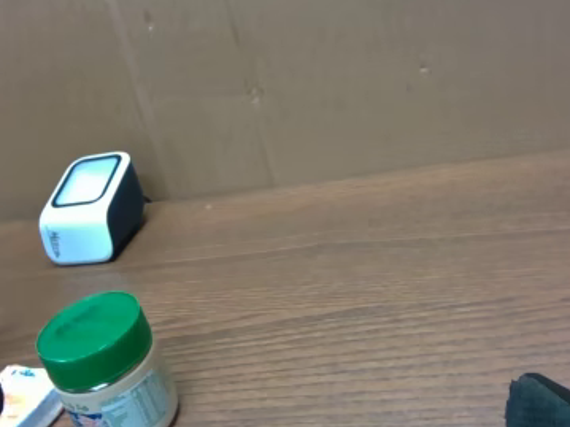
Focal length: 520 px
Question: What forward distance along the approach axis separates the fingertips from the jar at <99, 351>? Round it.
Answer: about 0.16 m

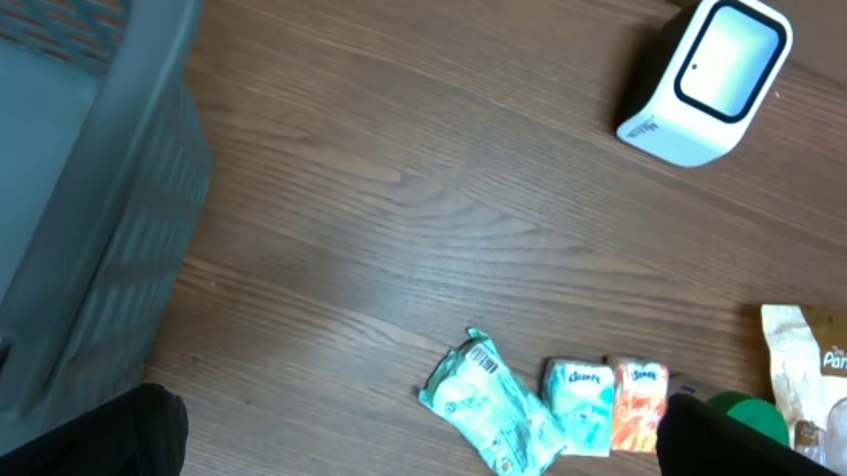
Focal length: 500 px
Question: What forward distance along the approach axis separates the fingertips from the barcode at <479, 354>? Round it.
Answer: about 0.26 m

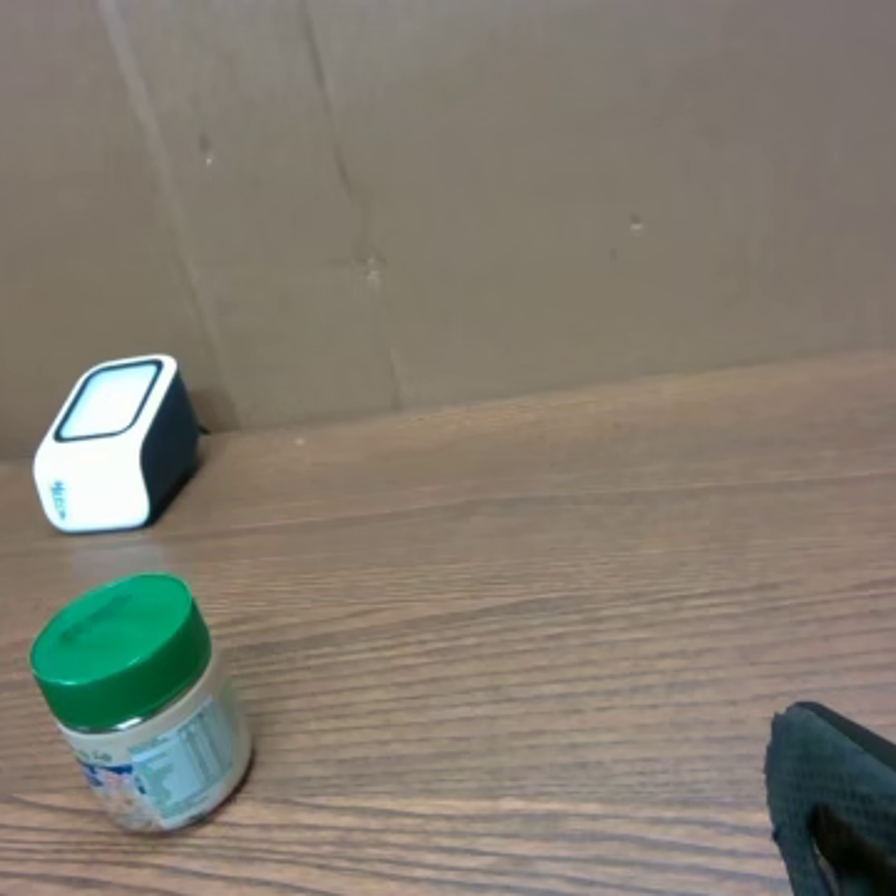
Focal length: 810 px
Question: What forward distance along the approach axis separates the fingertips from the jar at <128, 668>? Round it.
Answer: about 0.16 m

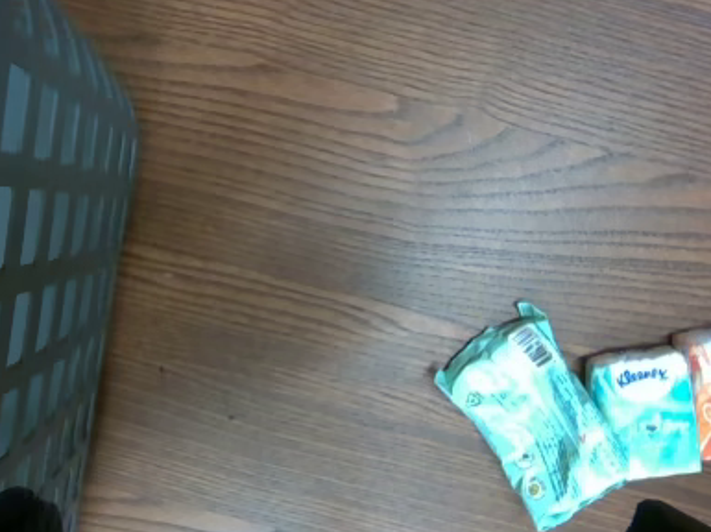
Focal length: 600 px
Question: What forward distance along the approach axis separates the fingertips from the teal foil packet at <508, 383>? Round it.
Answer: about 0.23 m

